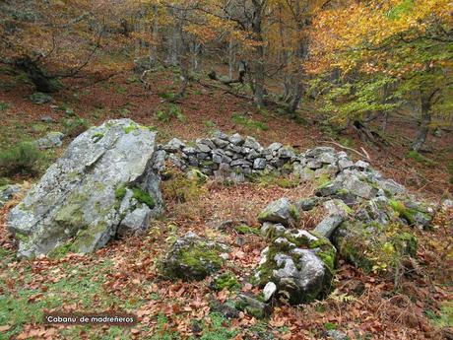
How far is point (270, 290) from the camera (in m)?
4.230
